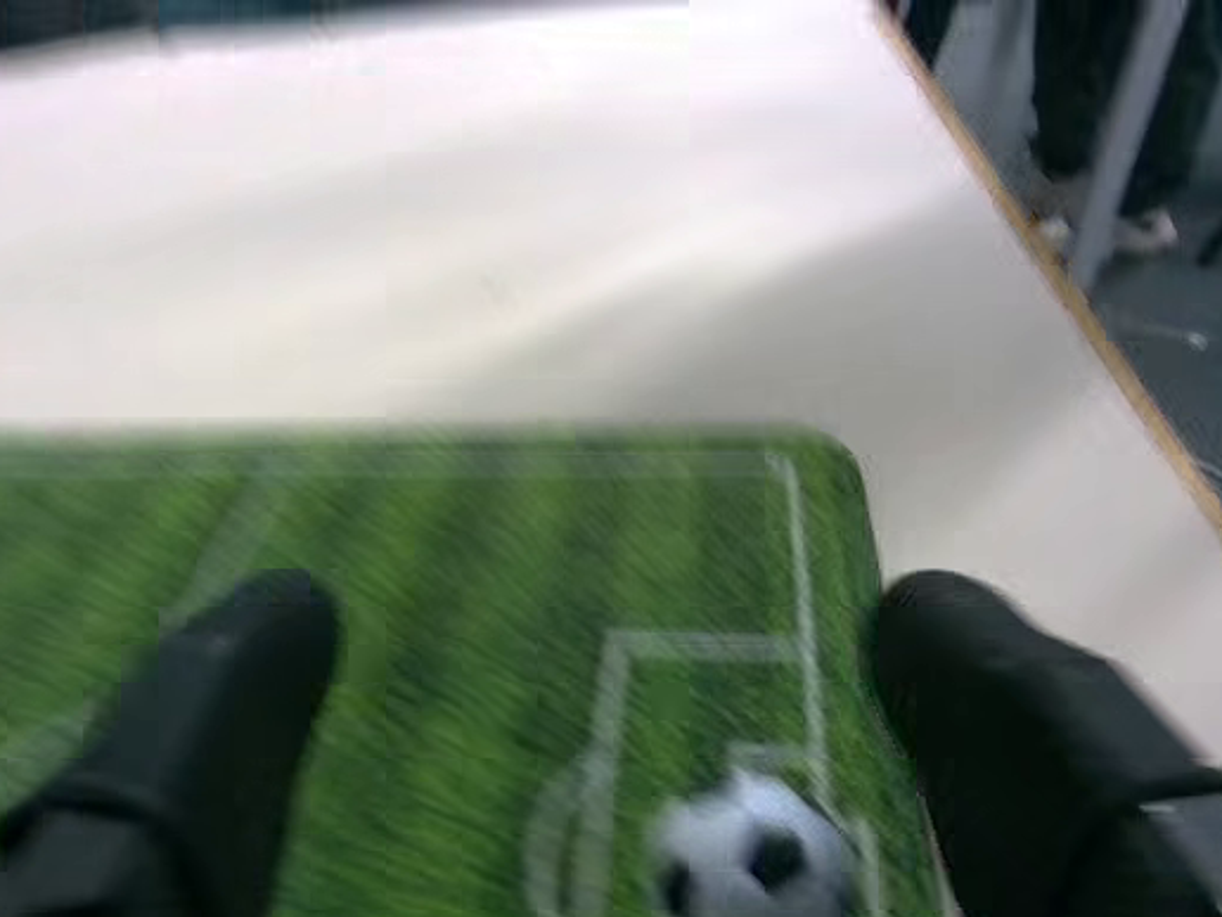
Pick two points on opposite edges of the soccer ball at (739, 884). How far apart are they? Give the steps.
True size ≈ 2.2 cm
Endpoints: (653, 899), (849, 866)
Apparent size = sqrt((849 - 653)^2 + (899 - 866)^2) = 199 px
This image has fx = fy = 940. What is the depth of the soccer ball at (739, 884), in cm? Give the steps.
Depth = focal length * true size / apparent size = 940 * 2.2 / 199 = 10.4 cm
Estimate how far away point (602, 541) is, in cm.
17.3
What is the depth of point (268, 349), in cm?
26.0
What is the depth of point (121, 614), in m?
0.177
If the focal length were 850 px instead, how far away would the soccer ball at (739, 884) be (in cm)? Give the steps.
Depth = focal length * true size / apparent size = 850 * 2.2 / 199 = 9.4 cm
